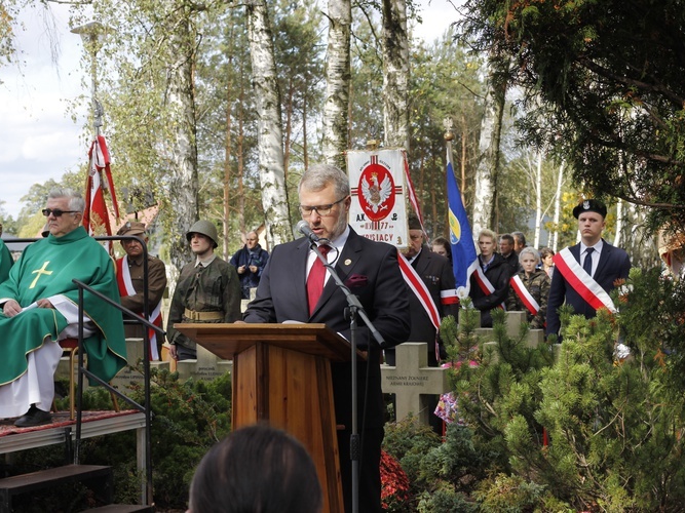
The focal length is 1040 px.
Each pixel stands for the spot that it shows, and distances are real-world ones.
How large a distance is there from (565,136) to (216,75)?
138ft

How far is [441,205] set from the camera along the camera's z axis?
6281 centimetres

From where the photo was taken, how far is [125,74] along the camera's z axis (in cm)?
1868

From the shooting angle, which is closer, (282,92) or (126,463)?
(126,463)

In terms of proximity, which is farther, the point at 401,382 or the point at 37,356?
the point at 401,382

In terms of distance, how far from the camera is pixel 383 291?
16.7 ft

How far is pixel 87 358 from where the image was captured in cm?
707

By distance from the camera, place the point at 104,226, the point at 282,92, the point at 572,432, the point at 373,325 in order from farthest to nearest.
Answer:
the point at 282,92 → the point at 104,226 → the point at 572,432 → the point at 373,325

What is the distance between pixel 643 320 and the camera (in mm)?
5080

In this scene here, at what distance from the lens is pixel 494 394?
6.76 m

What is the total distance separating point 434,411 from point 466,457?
133 cm

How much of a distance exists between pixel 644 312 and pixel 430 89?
87.4 ft

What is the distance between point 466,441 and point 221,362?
11.1ft

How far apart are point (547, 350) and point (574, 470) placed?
1096mm

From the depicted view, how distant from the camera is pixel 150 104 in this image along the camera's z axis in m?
18.7

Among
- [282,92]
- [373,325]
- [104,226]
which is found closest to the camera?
[373,325]

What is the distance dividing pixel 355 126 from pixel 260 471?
5431 cm

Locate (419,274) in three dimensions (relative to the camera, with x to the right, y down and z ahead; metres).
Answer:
(0.81, 0.19, 10.93)

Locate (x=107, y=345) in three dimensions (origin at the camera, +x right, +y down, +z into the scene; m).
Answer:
(-1.62, 0.61, 7.12)

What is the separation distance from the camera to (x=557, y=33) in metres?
4.67

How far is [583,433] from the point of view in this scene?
6142 mm

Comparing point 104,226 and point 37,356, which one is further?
point 104,226

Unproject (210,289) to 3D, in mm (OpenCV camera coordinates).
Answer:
(-1360, 343, 10638)
